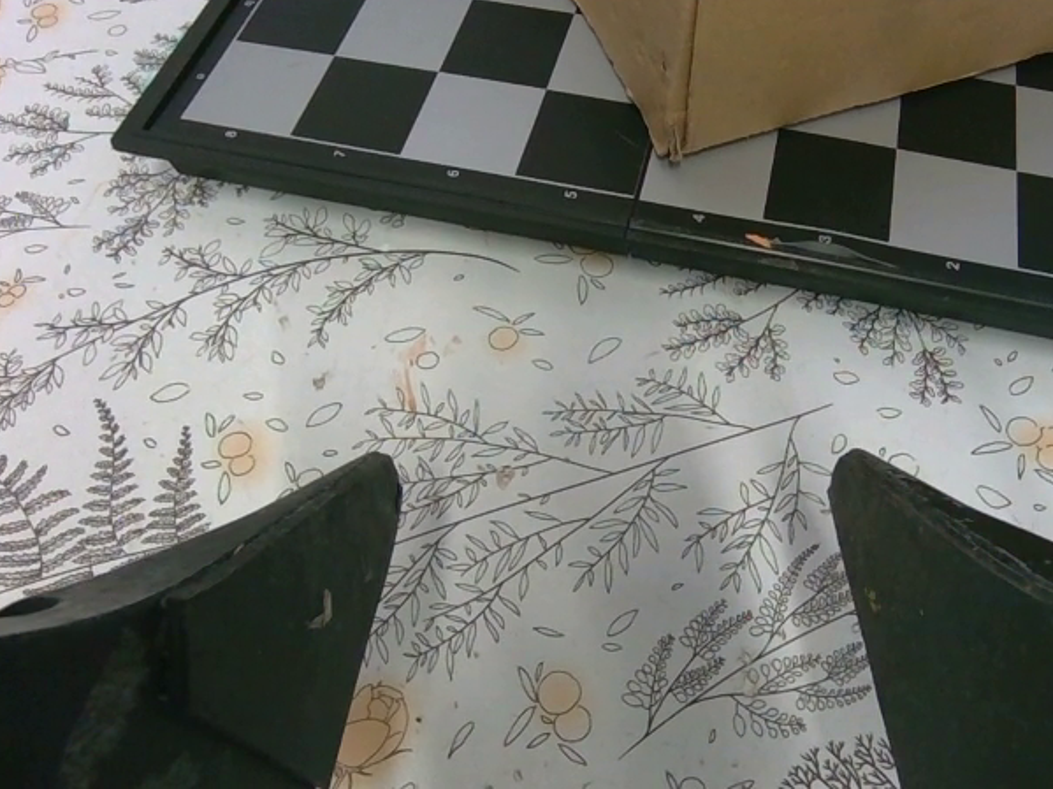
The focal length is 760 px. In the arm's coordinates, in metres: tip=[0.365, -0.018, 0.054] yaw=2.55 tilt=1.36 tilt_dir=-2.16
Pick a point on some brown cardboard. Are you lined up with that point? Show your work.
Brown cardboard: pixel (762, 37)
Where the gripper would land, going straight down: (615, 540)
Gap right in the image ~ 0.038 m
Gap up in the image ~ 0.111 m
Image right, in the arm's axes = (cos(yaw), sin(yaw)) = (cos(2.55), sin(2.55)) = (-0.830, 0.558)
Image up, in the arm's axes = (-sin(yaw), cos(yaw)) = (-0.558, -0.830)
Move = gap right * image right + gap up * image up = 0.038 * (-0.830, 0.558) + 0.111 * (-0.558, -0.830) = (-0.093, -0.071) m
Target = tip + move = (0.365, -0.018) + (-0.093, -0.071) = (0.272, -0.089) m
Length of the move = sqrt((-0.093)**2 + (-0.071)**2) = 0.117 m
Lined up (within 0.02 m)? 0.117 >= 0.02, so no
